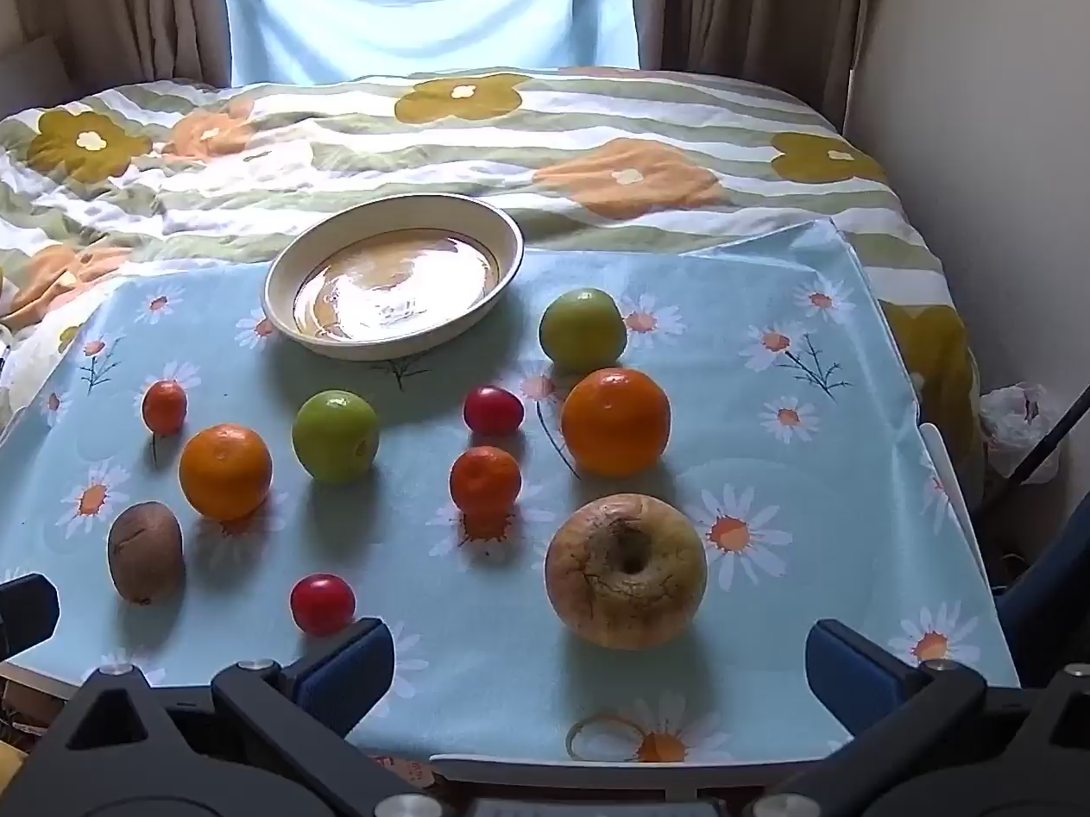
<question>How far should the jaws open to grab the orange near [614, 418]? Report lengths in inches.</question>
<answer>2.3 in wide.</answer>
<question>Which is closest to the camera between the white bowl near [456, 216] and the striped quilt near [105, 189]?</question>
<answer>The white bowl is the nearer one.</answer>
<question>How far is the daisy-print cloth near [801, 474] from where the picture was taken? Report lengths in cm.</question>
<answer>Around 37.8 cm.</answer>
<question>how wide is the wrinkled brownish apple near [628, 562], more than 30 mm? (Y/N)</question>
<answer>Y</answer>
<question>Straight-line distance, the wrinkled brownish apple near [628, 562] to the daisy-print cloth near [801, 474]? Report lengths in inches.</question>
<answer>About 6.1 in, straight-line.</answer>
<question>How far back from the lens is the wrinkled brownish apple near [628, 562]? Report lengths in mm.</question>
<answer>Roughly 278 mm from the viewpoint.</answer>
